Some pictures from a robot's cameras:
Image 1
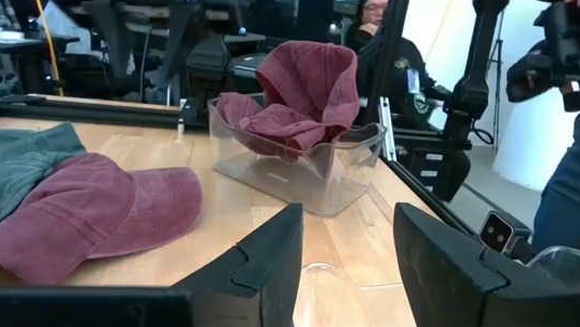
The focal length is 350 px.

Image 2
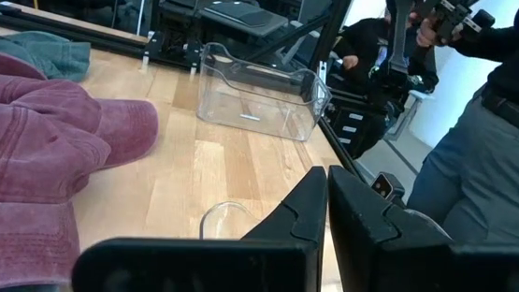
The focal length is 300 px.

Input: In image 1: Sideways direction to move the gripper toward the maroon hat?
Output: left
